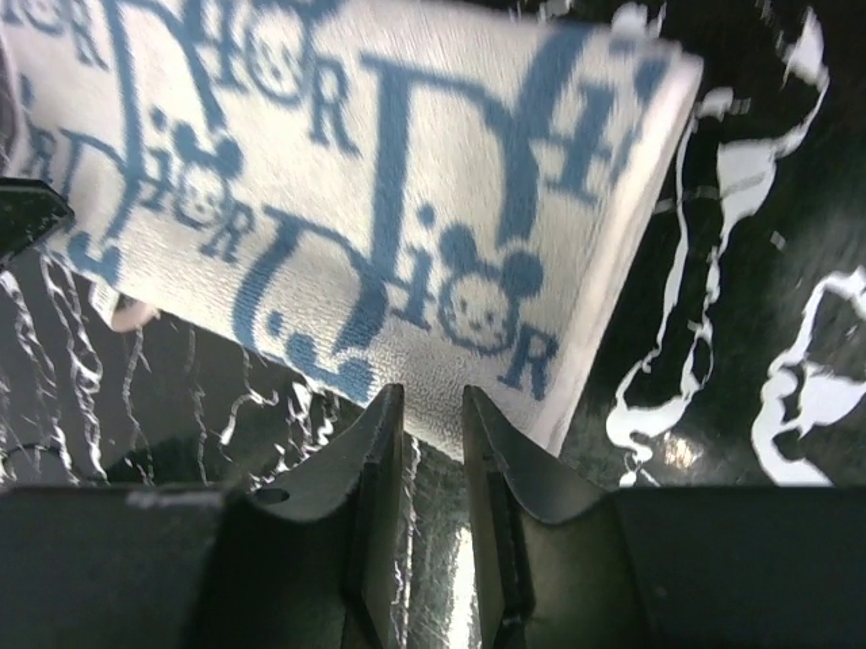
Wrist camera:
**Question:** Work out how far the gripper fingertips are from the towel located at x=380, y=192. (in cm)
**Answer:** 6.1 cm

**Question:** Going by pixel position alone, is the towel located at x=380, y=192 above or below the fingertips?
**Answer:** above

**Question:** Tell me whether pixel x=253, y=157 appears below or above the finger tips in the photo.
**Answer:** above

